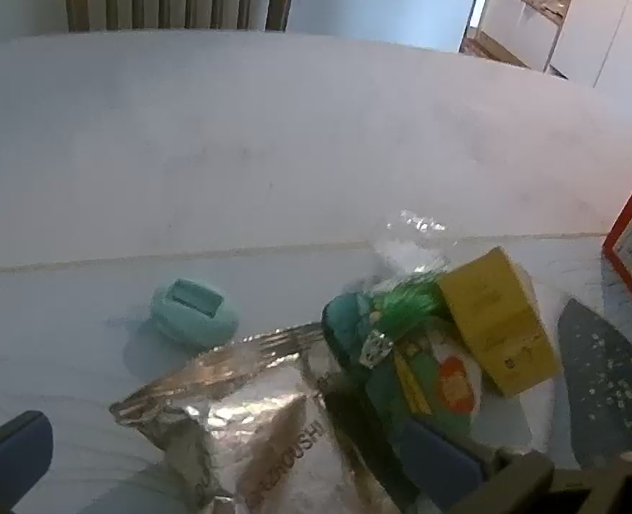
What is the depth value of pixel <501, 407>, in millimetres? 244 millimetres from the camera.
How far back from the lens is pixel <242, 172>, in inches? Estimated at 13.1 inches.
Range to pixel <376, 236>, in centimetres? Around 31.4 centimetres.
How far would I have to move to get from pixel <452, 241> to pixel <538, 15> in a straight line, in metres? Straight line: 2.719 metres.
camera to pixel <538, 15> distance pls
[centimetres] The depth is 246.5 centimetres.
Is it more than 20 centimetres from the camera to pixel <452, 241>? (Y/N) Y
